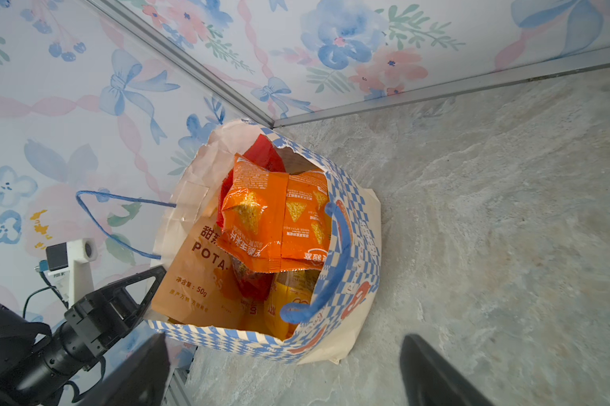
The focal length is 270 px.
**What's the sideways correction so the jaws line up with the orange packet at pixel <306, 233>, in cm?**
1.6 cm right.

**What's the approach-axis offset to the orange packet at pixel <306, 233> from the fingertips, in cm?**
16.5 cm.

